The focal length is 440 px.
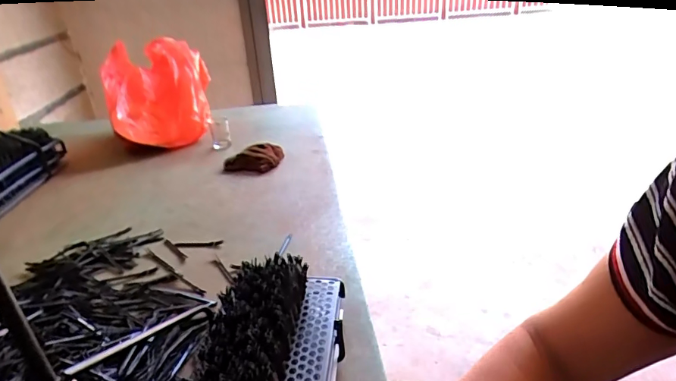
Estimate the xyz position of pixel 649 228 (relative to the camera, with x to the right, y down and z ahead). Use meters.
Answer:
(0.201, 0.024, 0.286)

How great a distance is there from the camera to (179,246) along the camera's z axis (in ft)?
2.594

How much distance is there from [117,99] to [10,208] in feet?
1.155

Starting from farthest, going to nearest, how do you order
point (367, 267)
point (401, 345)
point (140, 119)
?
point (367, 267)
point (401, 345)
point (140, 119)

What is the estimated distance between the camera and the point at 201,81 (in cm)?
120.3

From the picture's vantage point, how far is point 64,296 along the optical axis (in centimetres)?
65.5

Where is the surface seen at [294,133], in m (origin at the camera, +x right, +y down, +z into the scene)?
(-0.118, -0.155, 1.205)

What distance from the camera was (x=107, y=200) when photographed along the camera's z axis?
3.012 feet

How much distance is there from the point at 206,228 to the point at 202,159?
0.278m

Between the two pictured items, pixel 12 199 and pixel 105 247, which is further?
pixel 12 199

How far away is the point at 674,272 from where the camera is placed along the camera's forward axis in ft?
0.865

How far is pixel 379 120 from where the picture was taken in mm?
1062

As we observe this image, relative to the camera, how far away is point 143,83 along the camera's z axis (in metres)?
1.133

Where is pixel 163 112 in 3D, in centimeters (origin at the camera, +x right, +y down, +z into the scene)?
(-45.1, -20.1, 114.5)

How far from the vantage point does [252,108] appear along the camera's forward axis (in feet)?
4.334

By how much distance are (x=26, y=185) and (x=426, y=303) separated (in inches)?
45.27

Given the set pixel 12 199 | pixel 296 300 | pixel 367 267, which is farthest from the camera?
pixel 367 267

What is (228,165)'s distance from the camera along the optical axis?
1004 millimetres

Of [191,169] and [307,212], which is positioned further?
[191,169]

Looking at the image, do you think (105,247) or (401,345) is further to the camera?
(401,345)

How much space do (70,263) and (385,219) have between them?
1074 millimetres

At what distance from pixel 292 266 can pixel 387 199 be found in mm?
994

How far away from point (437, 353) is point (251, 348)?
93.9 centimetres
